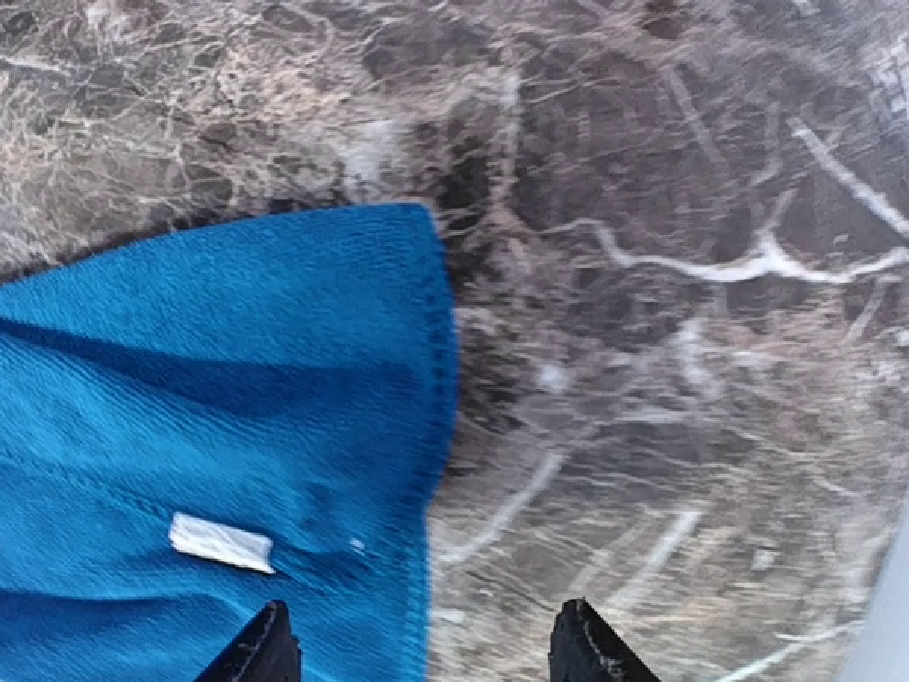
which way from the jaws is the blue towel at (247, 375) in the image, right or left?
A) left
B) right
Answer: A
Looking at the picture, is the little white tag at (197, 537) to the right or to the left of the fingertips?
A) right
B) left
Answer: B
Is 0.08 m forward too far, in the sense that the gripper's fingertips would go past the blue towel at (247, 375)?
A) No
B) Yes
Answer: B
